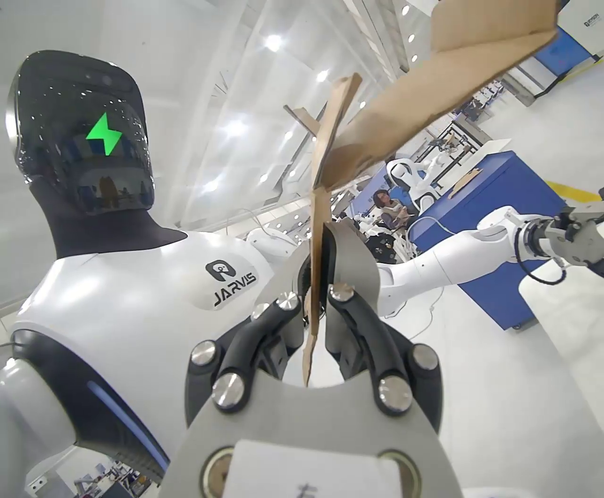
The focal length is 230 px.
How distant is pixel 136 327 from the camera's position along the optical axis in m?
0.196

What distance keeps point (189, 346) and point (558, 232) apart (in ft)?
1.699

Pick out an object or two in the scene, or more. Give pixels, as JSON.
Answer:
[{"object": "carton", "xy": [401, 118]}]

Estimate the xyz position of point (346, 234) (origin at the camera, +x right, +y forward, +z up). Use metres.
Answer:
(0.018, 0.113, 0.003)

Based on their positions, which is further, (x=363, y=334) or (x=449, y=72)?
(x=449, y=72)

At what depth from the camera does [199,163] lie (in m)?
4.377

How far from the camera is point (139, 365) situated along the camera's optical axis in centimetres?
18.3

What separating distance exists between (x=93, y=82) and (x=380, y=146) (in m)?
0.387

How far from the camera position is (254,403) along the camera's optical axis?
5.7 centimetres

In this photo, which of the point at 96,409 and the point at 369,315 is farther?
the point at 96,409

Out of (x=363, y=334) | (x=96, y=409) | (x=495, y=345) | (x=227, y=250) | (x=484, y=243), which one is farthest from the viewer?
(x=495, y=345)

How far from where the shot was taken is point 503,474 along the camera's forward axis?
848mm

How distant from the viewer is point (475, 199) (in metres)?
1.154

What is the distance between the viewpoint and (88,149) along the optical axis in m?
0.260

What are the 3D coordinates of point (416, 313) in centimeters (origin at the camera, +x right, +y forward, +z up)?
(106.7, 226.6, -72.6)

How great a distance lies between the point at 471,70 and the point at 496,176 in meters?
1.338

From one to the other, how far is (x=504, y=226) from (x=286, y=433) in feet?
1.769

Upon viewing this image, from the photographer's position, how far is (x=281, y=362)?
8.3 centimetres
